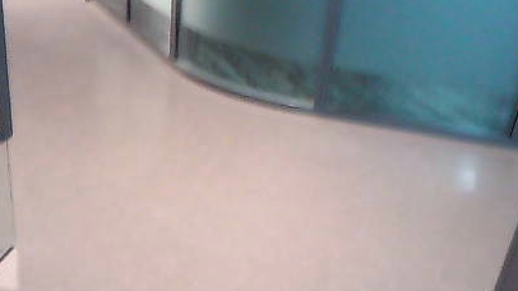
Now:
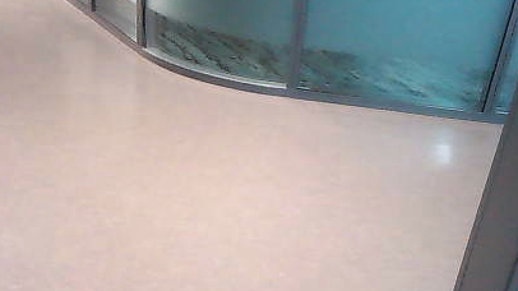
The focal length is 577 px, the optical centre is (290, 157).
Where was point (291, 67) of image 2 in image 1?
[319, 86]
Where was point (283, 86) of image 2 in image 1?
[311, 105]
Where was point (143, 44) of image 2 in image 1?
[175, 57]
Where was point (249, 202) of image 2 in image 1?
[272, 220]
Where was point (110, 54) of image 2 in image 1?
[142, 66]
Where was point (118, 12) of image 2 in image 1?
[152, 25]
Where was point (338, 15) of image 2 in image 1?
[368, 37]
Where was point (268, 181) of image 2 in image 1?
[292, 200]
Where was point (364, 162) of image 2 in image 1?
[387, 185]
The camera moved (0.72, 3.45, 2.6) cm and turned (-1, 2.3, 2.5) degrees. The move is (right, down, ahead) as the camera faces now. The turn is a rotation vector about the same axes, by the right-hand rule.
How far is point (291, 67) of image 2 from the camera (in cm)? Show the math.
In image 1: (319, 86)
Lens distortion: small
With the camera's turn undone = (319, 86) rotated by (1, -2.3, -2.5) degrees = (293, 75)
Parallax in y = 75 − 67 = 8 px, too small to triangulate
Estimated depth ≈ 288.4 cm
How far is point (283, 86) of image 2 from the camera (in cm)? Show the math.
In image 1: (311, 105)
Lens distortion: small
With the camera's turn undone = (311, 105) rotated by (1, -2.3, -2.5) degrees = (285, 95)
Parallax in y = 95 − 86 = 9 px, too small to triangulate
Estimated depth ≈ 290.0 cm
